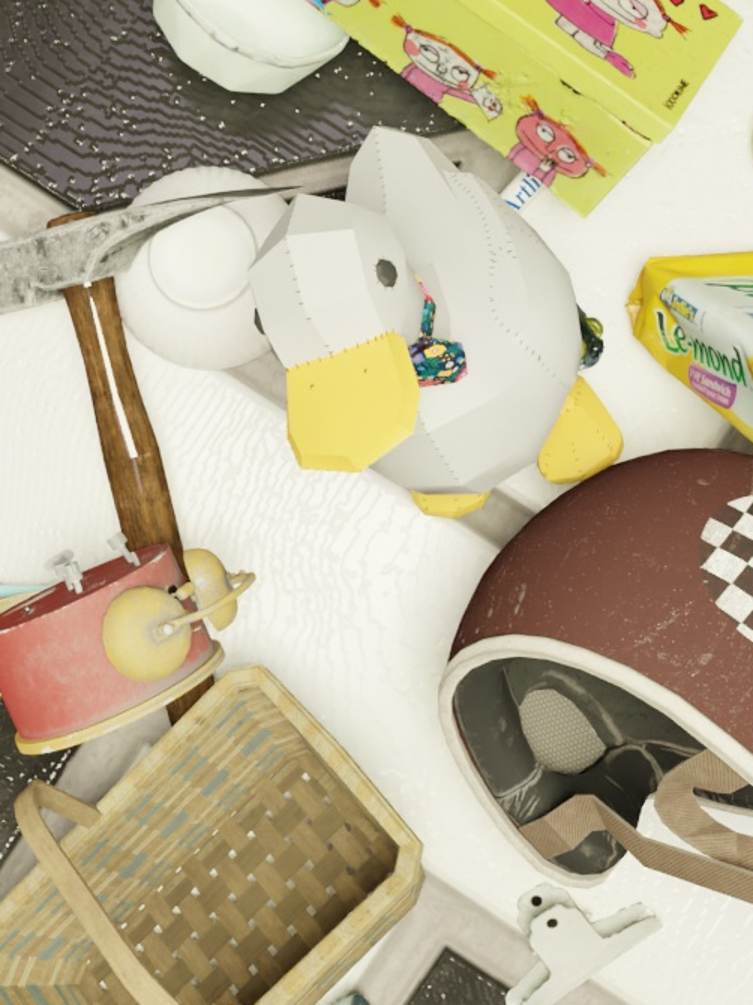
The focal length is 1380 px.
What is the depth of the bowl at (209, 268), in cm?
77.5
